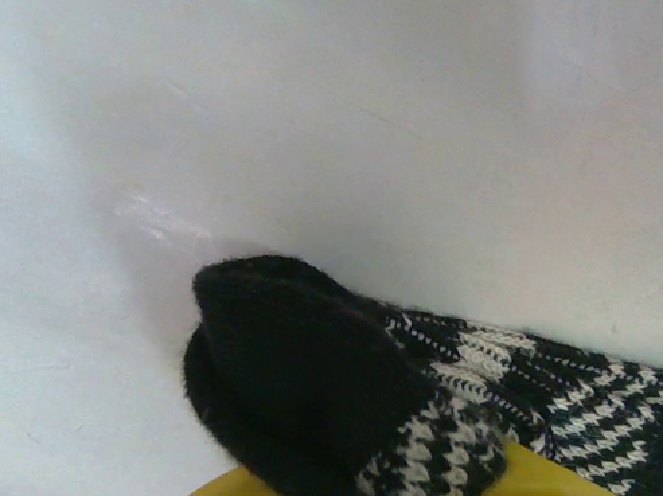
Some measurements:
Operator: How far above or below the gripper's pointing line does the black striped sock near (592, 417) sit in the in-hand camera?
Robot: up by 0.008 m
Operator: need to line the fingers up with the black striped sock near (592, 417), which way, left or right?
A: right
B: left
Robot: A
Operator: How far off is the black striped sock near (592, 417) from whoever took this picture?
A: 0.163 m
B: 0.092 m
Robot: B
